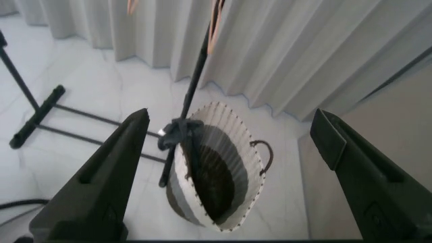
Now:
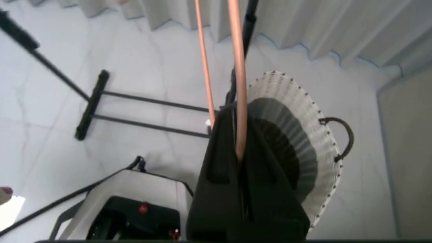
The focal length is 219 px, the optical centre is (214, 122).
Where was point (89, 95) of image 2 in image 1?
[39, 105]
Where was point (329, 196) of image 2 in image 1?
[253, 200]
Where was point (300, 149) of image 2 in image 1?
[235, 173]
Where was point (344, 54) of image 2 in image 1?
[275, 107]
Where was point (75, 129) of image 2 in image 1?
[13, 136]
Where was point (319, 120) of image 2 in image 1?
[250, 143]
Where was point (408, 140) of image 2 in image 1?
[318, 176]
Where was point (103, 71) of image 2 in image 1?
[60, 86]
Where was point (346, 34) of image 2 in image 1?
[275, 92]
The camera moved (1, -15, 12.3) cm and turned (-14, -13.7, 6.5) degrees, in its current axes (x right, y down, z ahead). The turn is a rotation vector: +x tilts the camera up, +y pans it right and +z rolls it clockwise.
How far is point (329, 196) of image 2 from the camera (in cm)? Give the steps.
Match in image 1: (253, 200)
Lens distortion: small
Corrected for the turn = (253, 200) rotated by (14, 13.7, -6.5) degrees = (313, 139)
Disparity in y = 139 − 196 = -57 px
Pixels from centre = 139 − 122 = 17 px
Depth = (focal length × move down − pixels from centre × move ahead) / disparity = (219 × (-15) − 17 × 12.3) / (-57) = (-3285 − 209.1) / (-57) = -3494.1 / (-57) = 61.3 cm
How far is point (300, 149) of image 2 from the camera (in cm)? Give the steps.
Match in image 1: (235, 173)
Lens distortion: small
Corrected for the turn = (235, 173) rotated by (14, 13.7, -6.5) degrees = (292, 114)
Disparity in y = 114 − 149 = -35 px
Pixels from centre = 114 − 122 = -8 px
Depth = (focal length × move down − pixels from centre × move ahead) / disparity = (219 × (-15) − (-8) × 12.3) / (-35) = (-3285 − (-98.4)) / (-35) = -3186.6 / (-35) = 91.0 cm
